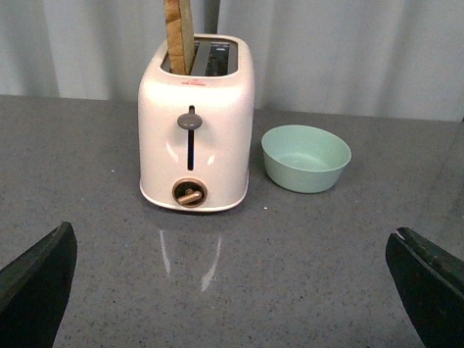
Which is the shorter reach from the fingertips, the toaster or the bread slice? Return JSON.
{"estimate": "toaster"}
